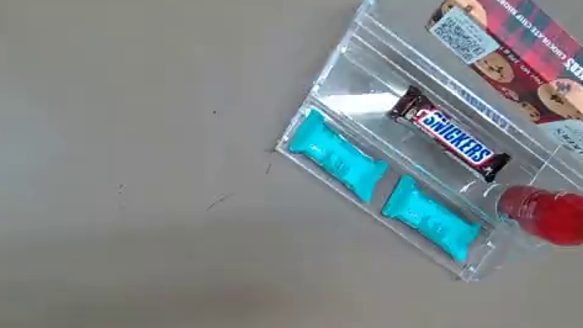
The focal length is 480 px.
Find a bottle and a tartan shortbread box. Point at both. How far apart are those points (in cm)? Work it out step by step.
Bottle: at (565, 217), depth ~ 42.4 cm
Tartan shortbread box: at (498, 31), depth ~ 37.1 cm
Difference in the image plane ~ 16.6 cm
Depth difference = 42.4 - 37.1 = 5.3 cm
Distance = sqrt(difference in the image plane**2 + depth difference**2) = sqrt(16.6**2 + 5.3**2) = 17.4 cm
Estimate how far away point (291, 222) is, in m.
0.629
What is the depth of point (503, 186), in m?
0.567
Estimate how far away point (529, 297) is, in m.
0.648
